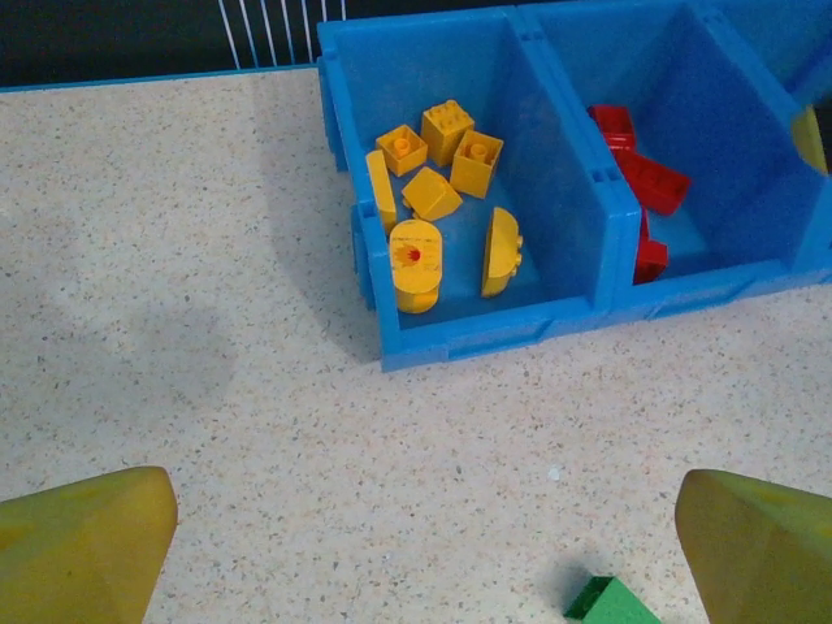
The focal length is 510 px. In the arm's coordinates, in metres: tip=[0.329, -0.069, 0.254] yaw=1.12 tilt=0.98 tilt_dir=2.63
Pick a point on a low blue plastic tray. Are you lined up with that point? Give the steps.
Low blue plastic tray: at (494, 332)
Going straight down, the gripper lands at: (389, 562)
Gap right in the image ≈ 0.061 m
Gap up in the image ≈ 0.131 m
Image right, in the arm's axes = (cos(yaw), sin(yaw)) = (cos(1.12), sin(1.12)) = (0.436, 0.900)
Image up, in the arm's axes = (-sin(yaw), cos(yaw)) = (-0.900, 0.436)
Move = gap right × image right + gap up × image up = 0.061 × (0.436, 0.900) + 0.131 × (-0.900, 0.436) = (-0.091, 0.112) m
Target = tip + move = (0.329, -0.069) + (-0.091, 0.112) = (0.238, 0.043) m
Distance to move = √((-0.091)² + 0.112²) = 0.144 m
Lined up (within 0.02 m)? 0.144 ≥ 0.02, so no
